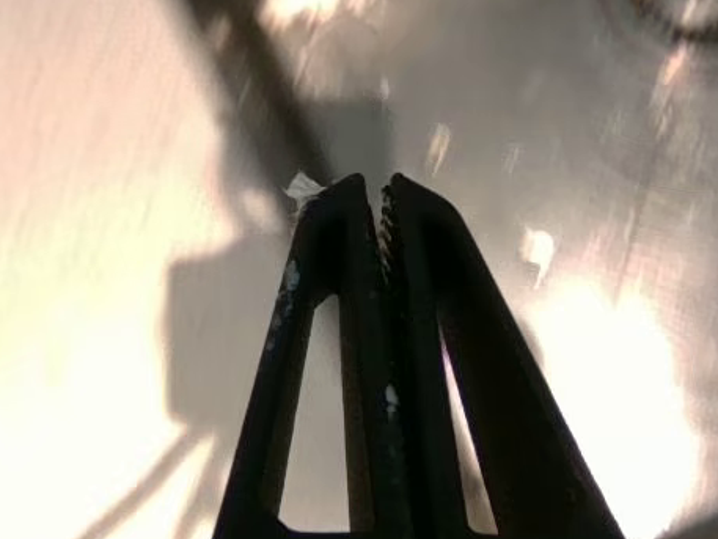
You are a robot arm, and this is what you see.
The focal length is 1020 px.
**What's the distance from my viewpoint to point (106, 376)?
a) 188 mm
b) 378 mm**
b)

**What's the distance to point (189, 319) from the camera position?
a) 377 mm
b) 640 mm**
a)

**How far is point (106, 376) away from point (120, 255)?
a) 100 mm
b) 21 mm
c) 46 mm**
c)

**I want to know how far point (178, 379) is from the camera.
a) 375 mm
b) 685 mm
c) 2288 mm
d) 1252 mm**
a)

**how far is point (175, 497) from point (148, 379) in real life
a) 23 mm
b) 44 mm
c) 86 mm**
b)

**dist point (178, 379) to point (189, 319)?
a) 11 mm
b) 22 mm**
b)

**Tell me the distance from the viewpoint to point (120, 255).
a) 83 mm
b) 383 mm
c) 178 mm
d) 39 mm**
b)

